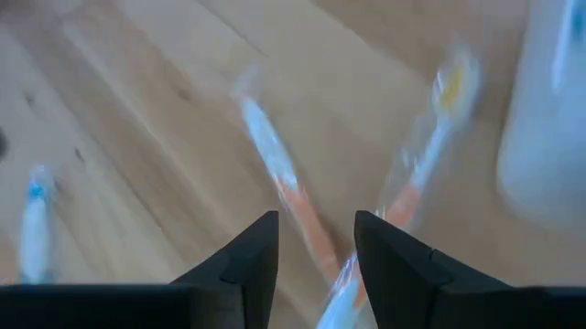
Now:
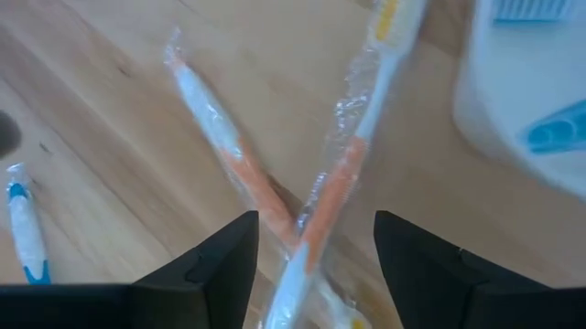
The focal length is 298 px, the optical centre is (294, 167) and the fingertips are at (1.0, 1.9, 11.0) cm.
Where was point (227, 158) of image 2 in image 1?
[282, 187]
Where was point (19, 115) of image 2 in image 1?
[58, 118]
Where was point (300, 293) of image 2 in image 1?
[345, 323]
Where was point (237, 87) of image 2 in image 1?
[300, 127]
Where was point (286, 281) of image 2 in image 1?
[332, 308]
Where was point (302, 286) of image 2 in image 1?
[348, 317]
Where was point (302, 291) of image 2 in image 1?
[347, 322]
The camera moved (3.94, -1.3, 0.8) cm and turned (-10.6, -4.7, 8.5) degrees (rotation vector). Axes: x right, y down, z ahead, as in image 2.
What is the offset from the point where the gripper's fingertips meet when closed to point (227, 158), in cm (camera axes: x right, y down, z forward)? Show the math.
Same point in image 1: (282, 187)
Lens distortion: small
With the camera's turn undone = (282, 187) rotated by (10.6, 4.7, -8.5) degrees = (305, 132)
Shift in x = 305 - 227 = 78 px
Pixels from centre = 305 - 294 = 11 px
Depth = (focal length · move right - pixels from centre · move ahead) / shift = (298 · 3.94 - 11 · 0.8) / 78 = (1174.12 - 8.8) / 78 = 1165.32 / 78 = 14.9 cm
Right of the camera = (x - centre x) · depth / focal length = (227 - 294) · 14.9 / 298 = -3.4 cm
Down from the camera = (y - centre y) · depth / focal length = (158 - 167) · 14.9 / 298 = -0.4 cm
From the fingertips = (right, down, depth) - fingertips = (-3.4, -0.4, 14.9) - (1.0, 1.9, 11.0) = (-4.4, -2.3, 3.9) cm
Is that point where the fingertips would close? no
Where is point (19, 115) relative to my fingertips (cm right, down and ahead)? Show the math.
Same point in image 1: (58, 118)
Lens distortion: small
With the camera's turn undone = (58, 118) rotated by (10.6, 4.7, -8.5) degrees = (79, 98)
Shift in x = 79 - 19 = 60 px
Pixels from centre = 79 - 294 = -215 px
Depth = (focal length · move right - pixels from centre · move ahead) / shift = (298 · 3.94 - (-215) · 0.8) / 60 = (1174.12 - (-172)) / 60 = 1346.12 / 60 = 22.4 cm
Right of the camera ≈ -21.0 cm
Down from the camera ≈ -3.9 cm
From the fingertips = (right, down, depth) - fingertips = (-21.0, -3.9, 22.4) - (1.0, 1.9, 11.0) = (-22.0, -5.8, 11.4) cm
Is that point where the fingertips would close? no
